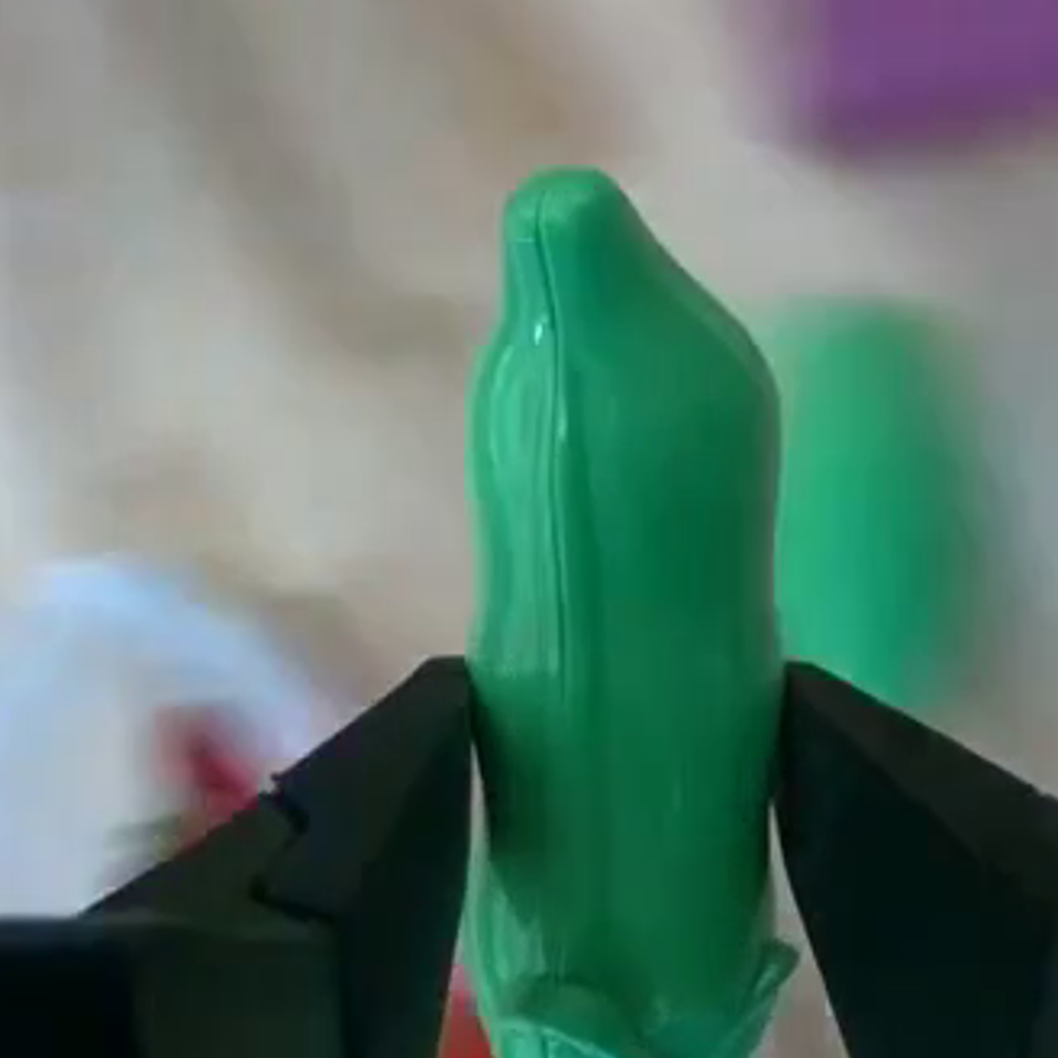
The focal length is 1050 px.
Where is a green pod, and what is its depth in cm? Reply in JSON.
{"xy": [620, 582], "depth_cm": 9.1}
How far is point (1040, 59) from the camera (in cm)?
20.4
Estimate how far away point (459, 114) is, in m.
0.256
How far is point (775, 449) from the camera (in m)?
0.097
